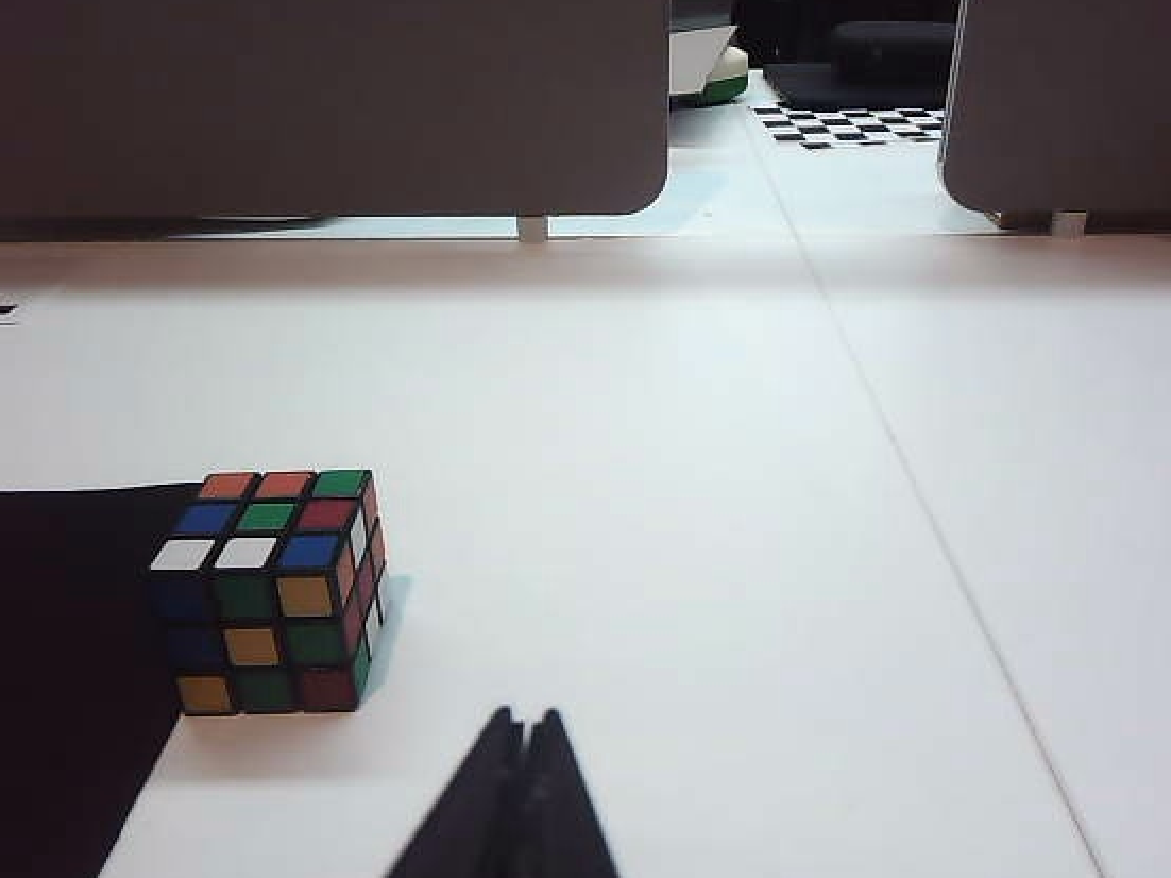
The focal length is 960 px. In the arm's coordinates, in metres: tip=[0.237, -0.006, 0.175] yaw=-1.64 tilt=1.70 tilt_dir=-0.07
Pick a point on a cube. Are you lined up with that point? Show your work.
Cube: at (273, 589)
Going straight down, the gripper lands: below the picture
Gap right in the picture ≈ -0.100 m
Gap up in the picture ≈ 0.166 m
Picture right, in the arm's axes = (cos(yaw), sin(yaw)) = (cos(-1.64), sin(-1.64)) = (-0.069, -0.998)
Picture up, in the arm's axes = (-sin(yaw), cos(yaw)) = (0.998, -0.069)
Move = gap right * picture right + gap up * picture up = -0.100 * (-0.069, -0.998) + 0.166 * (0.998, -0.069) = (0.173, 0.088) m
Goal = tip + move = (0.237, -0.006) + (0.173, 0.088) = (0.410, 0.082) m
Length of the move = sqrt(0.173^2 + 0.088^2) = 0.194 m
Lined up (within 0.02 m)? 0.194 >= 0.02, so no
